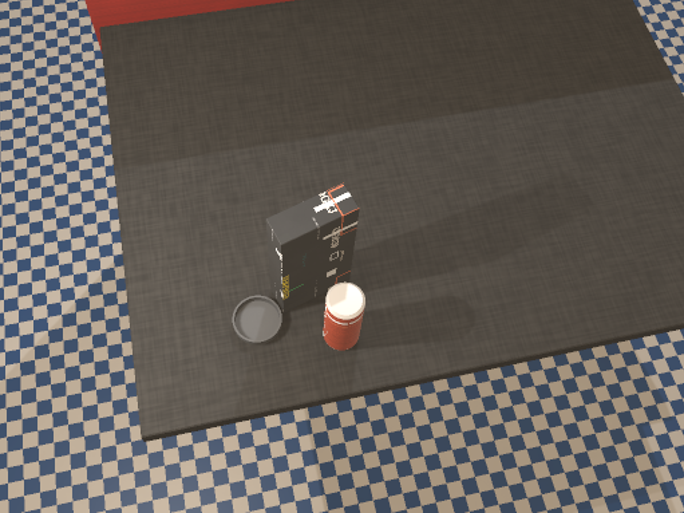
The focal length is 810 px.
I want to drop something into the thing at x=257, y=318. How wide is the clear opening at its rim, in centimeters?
6.6
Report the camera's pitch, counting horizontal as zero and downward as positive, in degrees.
65
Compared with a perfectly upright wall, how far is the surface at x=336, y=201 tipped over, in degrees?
90
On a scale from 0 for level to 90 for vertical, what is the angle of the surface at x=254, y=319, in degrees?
0
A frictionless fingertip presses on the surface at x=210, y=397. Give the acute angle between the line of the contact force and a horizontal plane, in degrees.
90
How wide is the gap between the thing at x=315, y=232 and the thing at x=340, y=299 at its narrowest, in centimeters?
4.2
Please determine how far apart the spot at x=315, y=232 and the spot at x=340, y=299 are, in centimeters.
11.0
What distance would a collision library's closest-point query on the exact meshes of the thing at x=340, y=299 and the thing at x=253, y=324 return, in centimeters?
6.2
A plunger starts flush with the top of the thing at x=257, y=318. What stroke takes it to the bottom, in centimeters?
1.2
